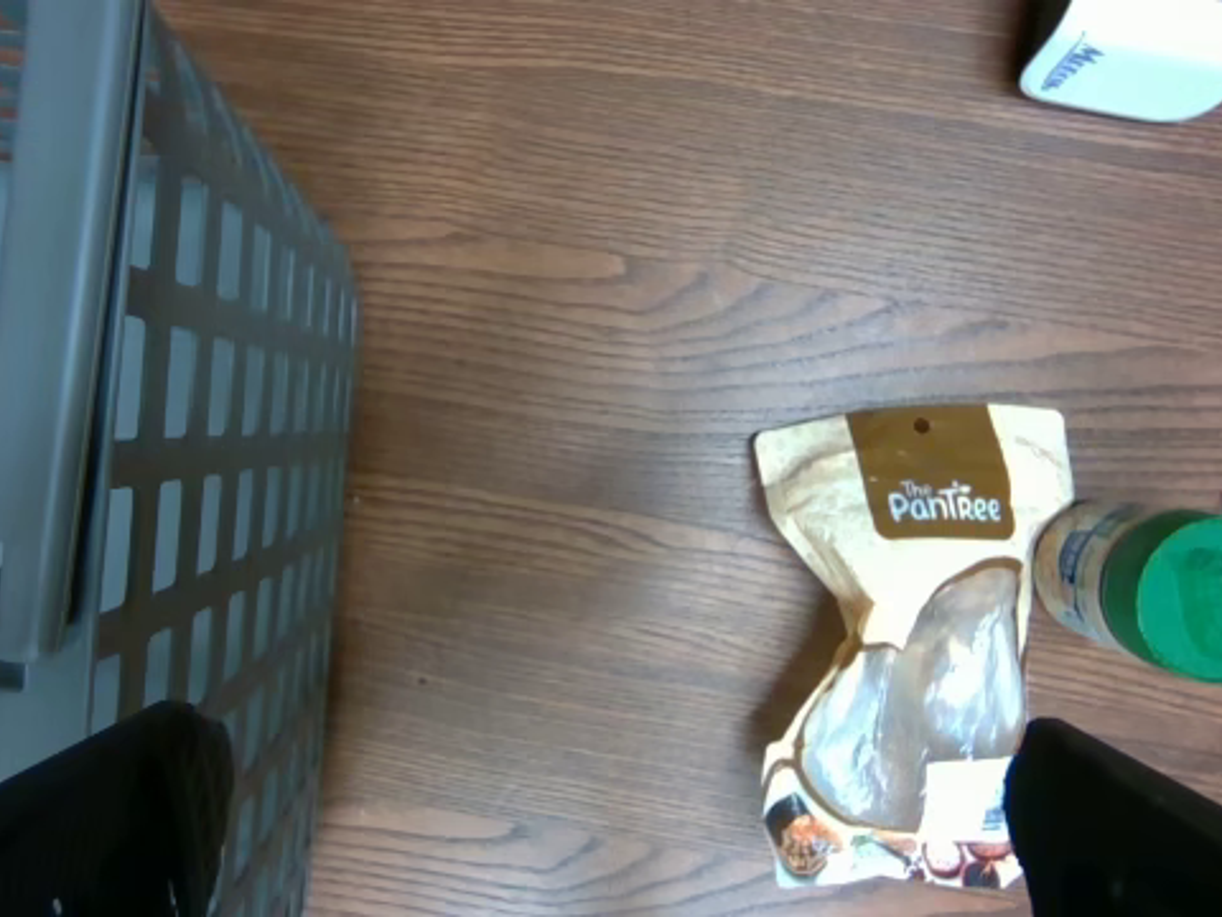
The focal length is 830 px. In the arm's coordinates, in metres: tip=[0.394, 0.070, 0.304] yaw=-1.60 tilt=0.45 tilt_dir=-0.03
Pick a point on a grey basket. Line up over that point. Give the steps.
Grey basket: pixel (80, 329)
Going straight down, the gripper lands at: (609, 524)
Error right in the picture: about -0.083 m
Error up in the picture: about 0.053 m
Picture right, in the arm's axes = (cos(yaw), sin(yaw)) = (cos(-1.60), sin(-1.60)) = (-0.029, -1.000)
Picture up, in the arm's axes = (-sin(yaw), cos(yaw)) = (1.000, -0.029)
Move = error right * picture right + error up * picture up = -0.083 * (-0.029, -1.000) + 0.053 * (1.000, -0.029) = (0.055, 0.081) m
Target = tip + move = (0.394, 0.070) + (0.055, 0.081) = (0.449, 0.151) m
Length of the move = sqrt(0.055^2 + 0.081^2) = 0.098 m
Already lined up (within 0.02 m)? 0.098 >= 0.02, so no
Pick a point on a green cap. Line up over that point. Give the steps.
Green cap: pixel (1200, 576)
Going straight down, the gripper lands at: (609, 524)
Error right in the picture: about 0.231 m
Error up in the picture: about -0.011 m
Picture right, in the arm's axes = (cos(yaw), sin(yaw)) = (cos(-1.60), sin(-1.60)) = (-0.029, -1.000)
Picture up, in the arm's axes = (-sin(yaw), cos(yaw)) = (1.000, -0.029)
Move = error right * picture right + error up * picture up = 0.231 * (-0.029, -1.000) + (-0.011) * (1.000, -0.029) = (-0.018, -0.231) m
Target = tip + move = (0.394, 0.070) + (-0.018, -0.231) = (0.376, -0.161) m
Length of the move = sqrt((-0.018)^2 + (-0.231)^2) = 0.232 m
Already lined up (within 0.02 m)? 0.232 >= 0.02, so no
